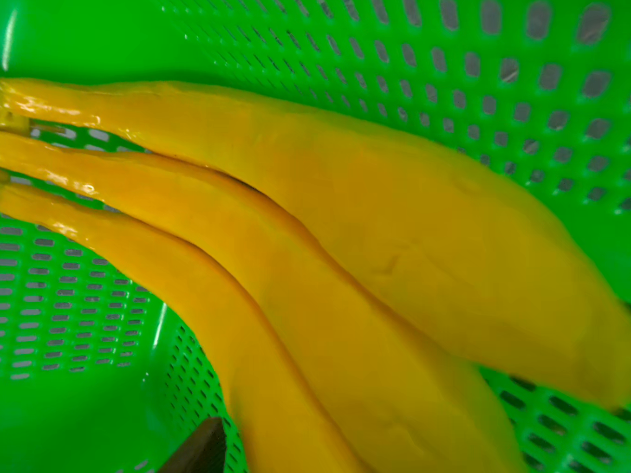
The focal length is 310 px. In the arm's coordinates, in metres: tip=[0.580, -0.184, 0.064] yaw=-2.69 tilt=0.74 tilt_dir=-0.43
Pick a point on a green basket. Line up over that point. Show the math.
Green basket: pixel (595, 129)
Spot straight below the gripper: (321, 436)
Error right in the image: about 0.071 m
Error up in the image: about 0.079 m
Image right, in the arm's axes = (cos(yaw), sin(yaw)) = (cos(-2.69), sin(-2.69)) = (-0.900, -0.436)
Image up, in the arm's axes = (-sin(yaw), cos(yaw)) = (0.436, -0.900)
Move = error right * image right + error up * image up = 0.071 * (-0.900, -0.436) + 0.079 * (0.436, -0.900) = (-0.029, -0.102) m
Goal = tip + move = (0.580, -0.184) + (-0.029, -0.102) = (0.551, -0.286) m
Distance to move = sqrt((-0.029)^2 + (-0.102)^2) = 0.106 m
Lined up already (within 0.02 m)? 0.106 >= 0.02, so no
